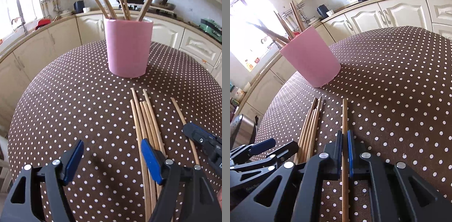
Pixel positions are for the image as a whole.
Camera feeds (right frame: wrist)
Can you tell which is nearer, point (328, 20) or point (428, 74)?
point (428, 74)

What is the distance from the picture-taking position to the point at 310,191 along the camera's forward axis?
4.8 cm

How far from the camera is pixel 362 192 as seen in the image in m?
0.086

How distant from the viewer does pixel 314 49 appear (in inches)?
6.76

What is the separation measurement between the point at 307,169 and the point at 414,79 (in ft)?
0.496

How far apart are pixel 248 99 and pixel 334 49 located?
1.106m

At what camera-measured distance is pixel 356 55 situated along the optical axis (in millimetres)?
225

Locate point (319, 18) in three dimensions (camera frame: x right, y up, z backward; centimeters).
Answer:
(-36.9, 150.5, -136.6)

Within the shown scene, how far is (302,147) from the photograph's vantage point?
0.149m

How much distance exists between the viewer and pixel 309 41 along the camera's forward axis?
0.158 meters

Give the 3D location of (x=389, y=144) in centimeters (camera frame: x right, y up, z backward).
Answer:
(4.7, -3.3, -10.0)

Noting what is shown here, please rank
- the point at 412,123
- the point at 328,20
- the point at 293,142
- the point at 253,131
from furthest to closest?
the point at 328,20 > the point at 253,131 > the point at 293,142 > the point at 412,123

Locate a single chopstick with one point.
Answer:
[345, 115]

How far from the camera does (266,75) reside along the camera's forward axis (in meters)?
0.938

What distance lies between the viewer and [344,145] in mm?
120

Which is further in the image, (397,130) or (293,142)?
(293,142)

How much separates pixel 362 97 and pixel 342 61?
0.132 metres

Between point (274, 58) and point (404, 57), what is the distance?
3.969 feet

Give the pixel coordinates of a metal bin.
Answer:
[242,127]
